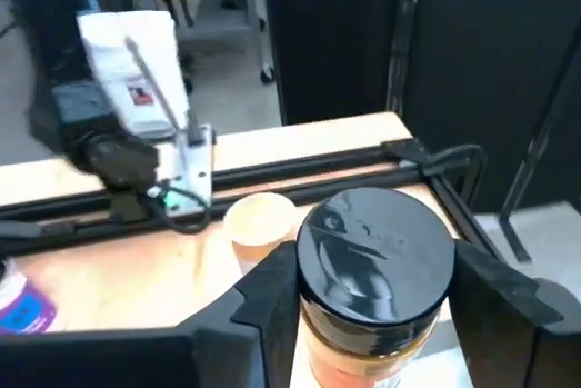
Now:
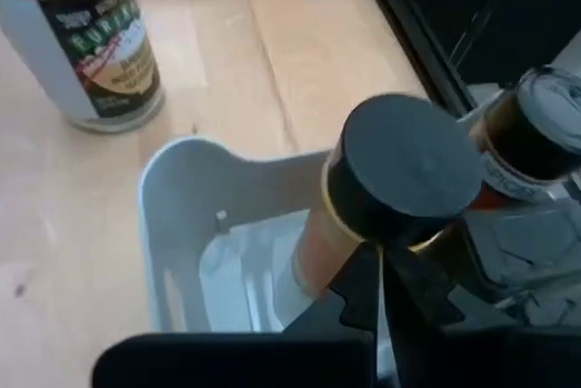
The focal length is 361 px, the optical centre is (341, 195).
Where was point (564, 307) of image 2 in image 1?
out of view
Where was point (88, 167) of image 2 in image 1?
hidden
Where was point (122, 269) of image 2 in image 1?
out of view
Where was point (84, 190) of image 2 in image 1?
hidden
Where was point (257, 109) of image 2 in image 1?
hidden
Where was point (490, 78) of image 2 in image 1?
[558, 197]
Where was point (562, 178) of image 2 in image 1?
hidden
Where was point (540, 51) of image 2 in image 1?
out of view
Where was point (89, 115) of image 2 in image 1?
hidden
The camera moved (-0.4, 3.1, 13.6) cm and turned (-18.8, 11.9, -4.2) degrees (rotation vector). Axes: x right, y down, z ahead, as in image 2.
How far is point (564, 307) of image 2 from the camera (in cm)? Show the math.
Same point in image 1: out of view, so can't triangulate
Depth ≈ 12.4 cm
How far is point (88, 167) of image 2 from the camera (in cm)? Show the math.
Same point in image 1: hidden, so can't triangulate
Depth ≈ 20.0 cm
